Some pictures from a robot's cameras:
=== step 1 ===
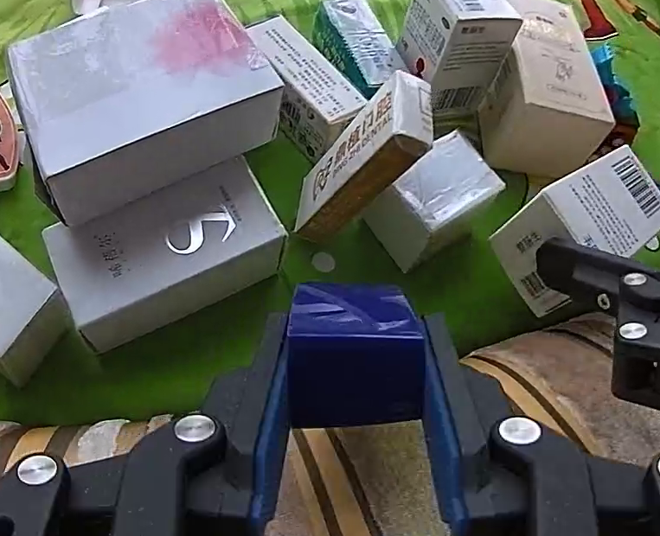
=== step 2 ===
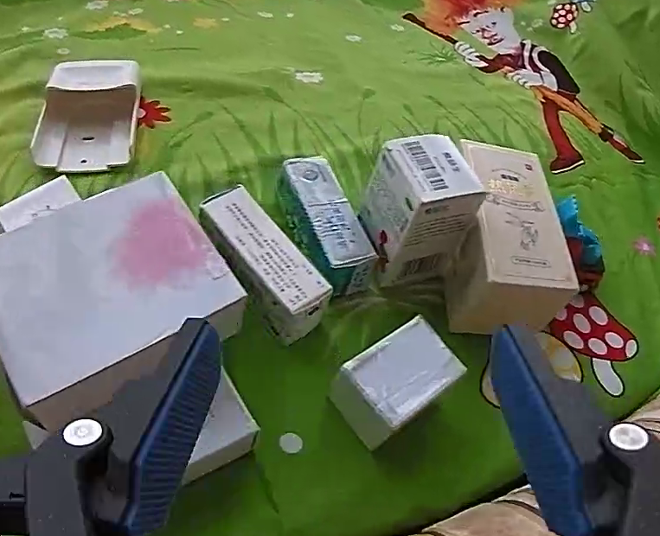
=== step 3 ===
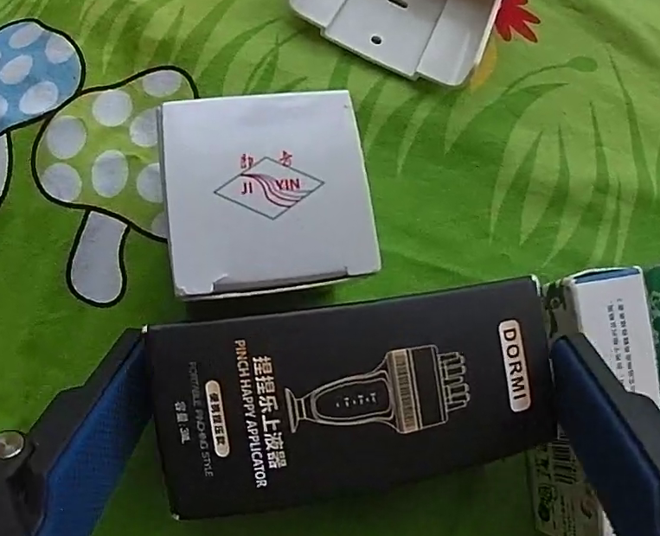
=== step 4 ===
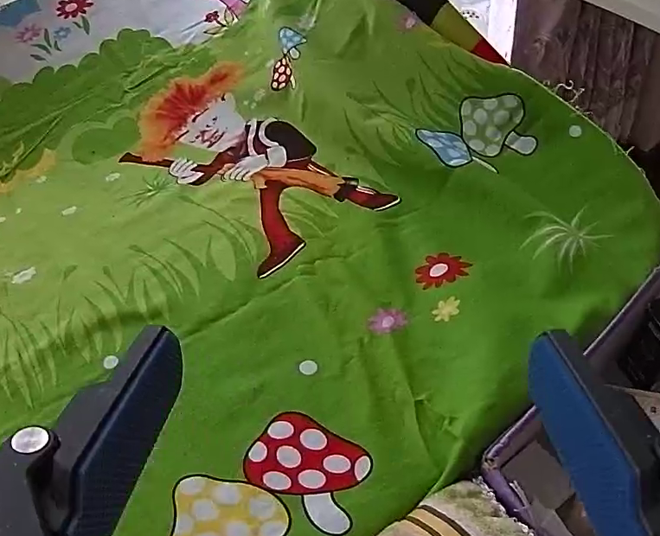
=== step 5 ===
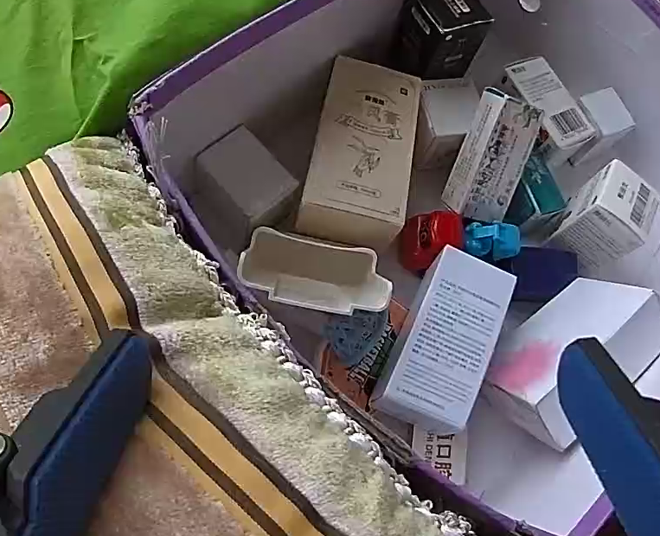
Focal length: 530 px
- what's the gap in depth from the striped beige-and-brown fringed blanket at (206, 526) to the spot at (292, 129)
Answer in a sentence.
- That's about 0.201 meters.
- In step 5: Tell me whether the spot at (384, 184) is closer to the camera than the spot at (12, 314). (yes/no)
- no
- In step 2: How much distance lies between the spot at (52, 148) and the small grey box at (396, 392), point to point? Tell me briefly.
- Approximately 0.238 meters.
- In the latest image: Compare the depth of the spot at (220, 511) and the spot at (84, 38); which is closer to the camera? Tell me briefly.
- Closer: the spot at (220, 511)
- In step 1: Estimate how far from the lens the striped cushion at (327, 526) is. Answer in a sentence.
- I'd say 0.121 meters.
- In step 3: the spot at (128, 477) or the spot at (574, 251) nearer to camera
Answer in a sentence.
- The spot at (128, 477) is closer to the camera.
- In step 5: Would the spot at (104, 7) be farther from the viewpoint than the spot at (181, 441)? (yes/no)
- yes
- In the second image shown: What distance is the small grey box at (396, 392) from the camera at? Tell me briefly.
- Roughly 0.208 meters.
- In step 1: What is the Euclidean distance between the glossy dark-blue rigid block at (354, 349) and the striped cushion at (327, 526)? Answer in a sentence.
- They're about 0.050 meters apart.
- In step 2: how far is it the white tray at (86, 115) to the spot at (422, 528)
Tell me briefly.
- Estimated: 0.297 meters.
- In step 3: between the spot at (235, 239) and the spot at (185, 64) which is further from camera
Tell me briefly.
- Looks like the spot at (185, 64).
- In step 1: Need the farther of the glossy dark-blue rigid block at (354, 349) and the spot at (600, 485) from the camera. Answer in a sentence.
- The glossy dark-blue rigid block at (354, 349), it's more distant.
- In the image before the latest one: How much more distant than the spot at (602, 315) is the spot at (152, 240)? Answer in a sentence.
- It's 0.090 meters farther away.
